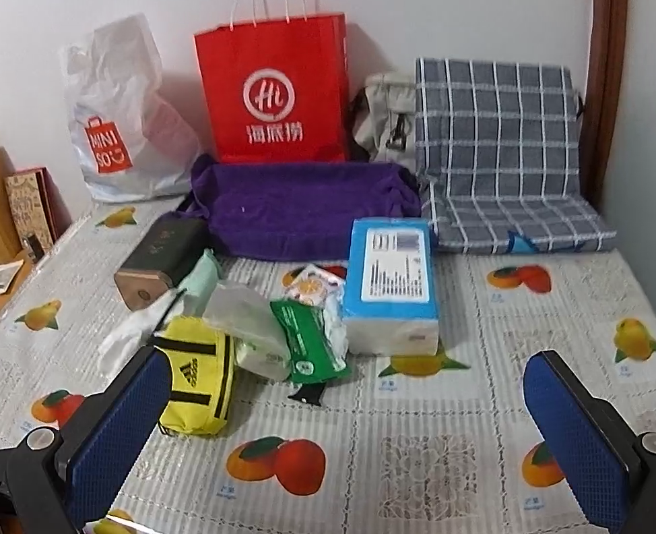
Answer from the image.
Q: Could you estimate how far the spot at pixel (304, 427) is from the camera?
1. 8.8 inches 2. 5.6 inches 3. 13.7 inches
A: 3
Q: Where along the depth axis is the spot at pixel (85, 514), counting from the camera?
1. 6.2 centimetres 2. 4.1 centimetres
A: 1
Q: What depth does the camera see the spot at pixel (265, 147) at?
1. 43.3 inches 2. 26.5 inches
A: 2
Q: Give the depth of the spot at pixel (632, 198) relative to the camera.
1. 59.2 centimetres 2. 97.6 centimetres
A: 1
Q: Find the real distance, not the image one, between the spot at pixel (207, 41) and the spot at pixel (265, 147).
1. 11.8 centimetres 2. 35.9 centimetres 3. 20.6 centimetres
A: 3
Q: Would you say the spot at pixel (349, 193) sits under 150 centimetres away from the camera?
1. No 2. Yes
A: 2
